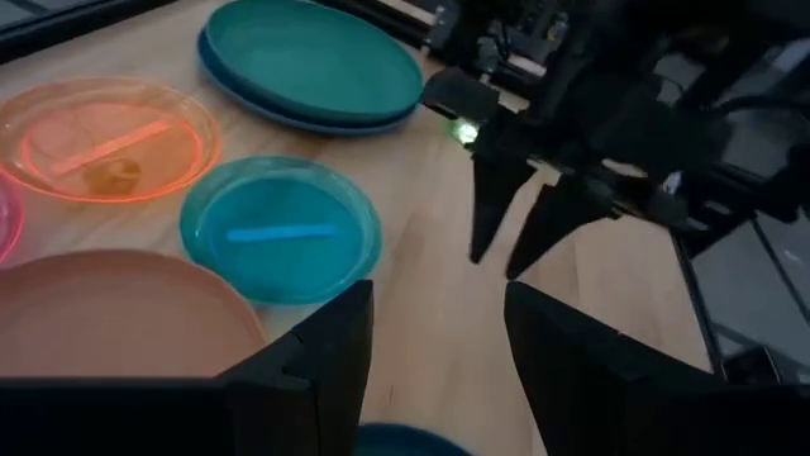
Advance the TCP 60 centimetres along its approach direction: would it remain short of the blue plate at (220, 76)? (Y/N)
N
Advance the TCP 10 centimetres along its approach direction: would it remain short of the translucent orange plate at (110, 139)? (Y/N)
Y
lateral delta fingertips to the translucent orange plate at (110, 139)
26 centimetres to the left
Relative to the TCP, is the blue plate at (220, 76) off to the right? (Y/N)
N
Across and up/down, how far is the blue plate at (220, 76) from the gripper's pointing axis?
20 centimetres to the left and 6 centimetres up
